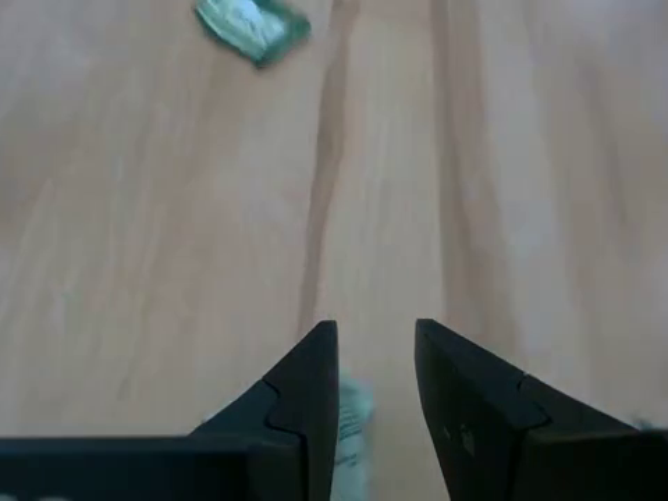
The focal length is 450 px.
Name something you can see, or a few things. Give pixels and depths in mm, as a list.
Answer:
- Stevia sachet [352, 416]: 130 mm

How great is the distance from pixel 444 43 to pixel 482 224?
10.1 cm

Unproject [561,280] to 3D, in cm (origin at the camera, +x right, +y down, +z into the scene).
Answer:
(8.0, 1.1, 15.9)

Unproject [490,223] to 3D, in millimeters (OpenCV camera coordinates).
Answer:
(58, -10, 167)

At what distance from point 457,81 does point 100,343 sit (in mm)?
177

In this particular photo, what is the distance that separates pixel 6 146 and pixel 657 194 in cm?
25.4

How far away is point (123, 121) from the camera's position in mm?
175

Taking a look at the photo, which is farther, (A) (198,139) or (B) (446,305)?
(A) (198,139)

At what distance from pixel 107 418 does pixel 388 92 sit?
161 millimetres

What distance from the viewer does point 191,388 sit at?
0.425ft

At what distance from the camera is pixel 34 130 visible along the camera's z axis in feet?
0.555

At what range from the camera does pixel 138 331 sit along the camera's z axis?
13.6 cm

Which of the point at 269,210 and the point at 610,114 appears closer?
the point at 269,210

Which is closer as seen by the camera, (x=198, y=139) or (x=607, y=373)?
(x=607, y=373)

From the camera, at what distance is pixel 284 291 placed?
147 millimetres

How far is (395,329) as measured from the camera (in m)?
0.144

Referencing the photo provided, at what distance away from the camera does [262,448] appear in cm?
3.7

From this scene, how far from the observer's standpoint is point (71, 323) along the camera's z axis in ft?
0.443
